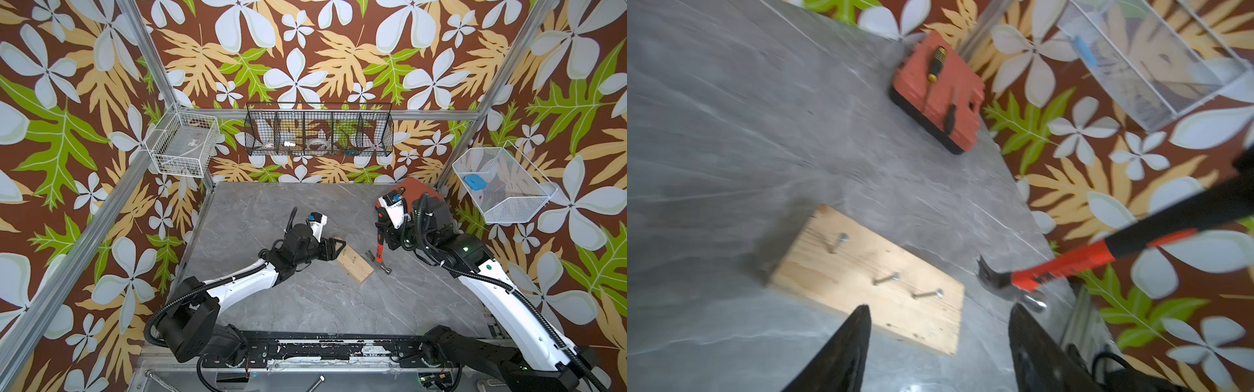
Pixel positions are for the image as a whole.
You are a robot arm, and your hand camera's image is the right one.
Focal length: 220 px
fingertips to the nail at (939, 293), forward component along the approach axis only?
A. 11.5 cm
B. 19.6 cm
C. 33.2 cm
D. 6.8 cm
A.

